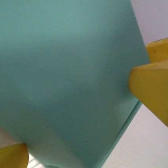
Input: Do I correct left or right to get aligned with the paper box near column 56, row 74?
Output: Easy: left.
